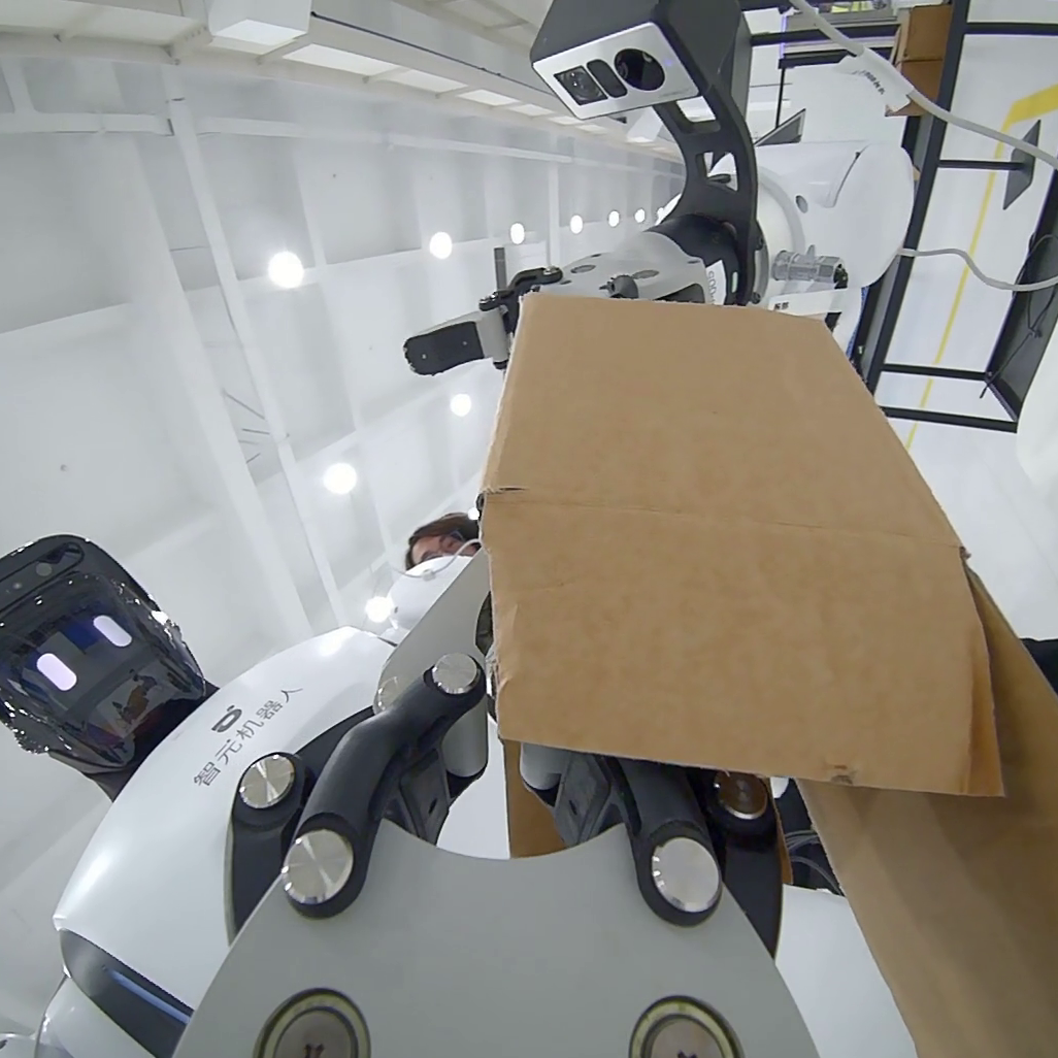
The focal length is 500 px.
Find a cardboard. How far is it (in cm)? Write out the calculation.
Pixel: (728, 568)
Opposite edges: (483, 524), (961, 559)
Size in the image = sqrt((961 - 483)^2 + (559 - 524)^2) = 479 px
True size: about 7.1 cm
Depth = focal length * true size / size in the image = 500 * 7.1 / 479 = 7.4 cm
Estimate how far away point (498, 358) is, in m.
0.251
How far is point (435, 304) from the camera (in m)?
4.609
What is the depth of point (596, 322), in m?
0.110
